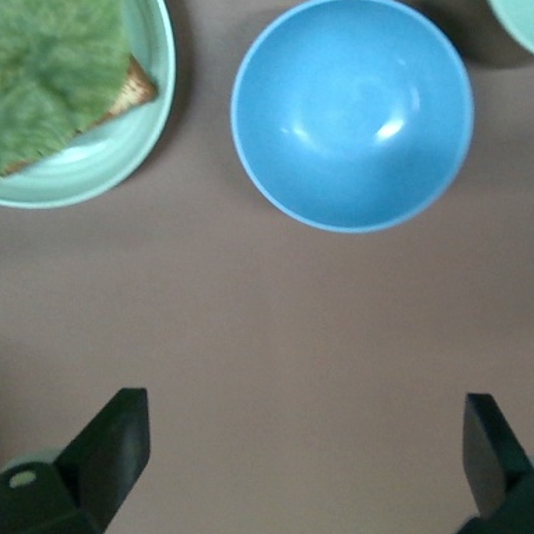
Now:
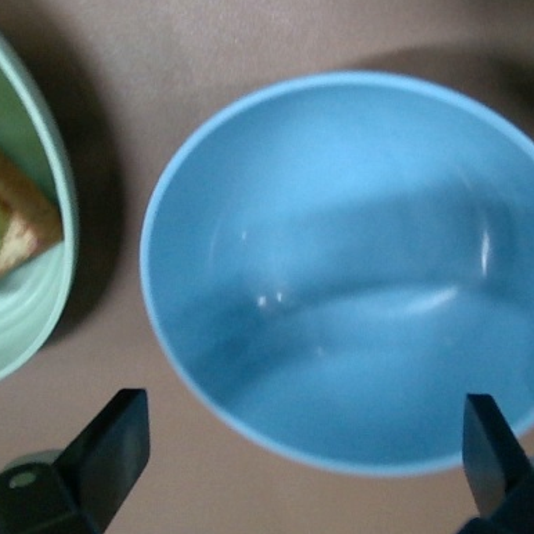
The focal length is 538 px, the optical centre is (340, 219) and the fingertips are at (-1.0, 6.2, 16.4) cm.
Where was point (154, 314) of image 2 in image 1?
[236, 129]
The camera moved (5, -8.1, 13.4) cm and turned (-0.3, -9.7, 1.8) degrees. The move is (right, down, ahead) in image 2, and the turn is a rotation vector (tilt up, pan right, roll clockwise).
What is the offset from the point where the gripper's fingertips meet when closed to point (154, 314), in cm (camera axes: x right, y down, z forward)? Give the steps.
Match in image 1: (236, 129)
Lens distortion: small
Corrected for the turn = (236, 129) rotated by (0.3, 9.7, -1.8) degrees = (326, 130)
Shift in y = 130 − 314 = -184 px
Pixels from centre = 130 − 219 = -89 px
Depth = (focal length × move down − pixels from centre × move ahead) ÷ shift = (538 × (-8.1) − (-89) × 13.4) ÷ (-184) = (-4357.8 − (-1192.6)) ÷ (-184) = -3165.2 ÷ (-184) = 17.2 cm
Right of the camera = (x − centre x) × depth ÷ focal length = (154 − 340) × 17.2 ÷ 538 = -5.9 cm
Down from the camera = (y − centre y) × depth ÷ focal length = (314 − 219) × 17.2 ÷ 538 = 3.0 cm
Offset = (right, down, depth) − fingertips = (-5.9, 3.0, 17.2) − (-1.0, 6.2, 16.4) = (-4.9, -3.2, 0.8) cm
Would closing now pinch that exact spot? no
